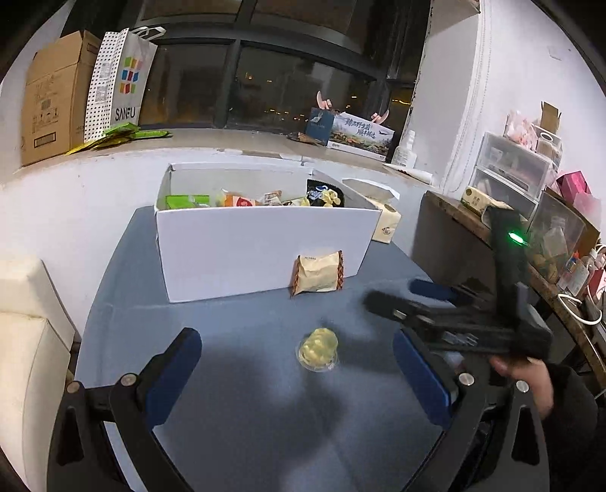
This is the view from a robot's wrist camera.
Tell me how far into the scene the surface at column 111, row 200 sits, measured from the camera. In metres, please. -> roughly 0.386 m
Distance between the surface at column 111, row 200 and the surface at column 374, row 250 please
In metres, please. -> roughly 0.600 m
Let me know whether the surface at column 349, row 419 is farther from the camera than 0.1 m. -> yes
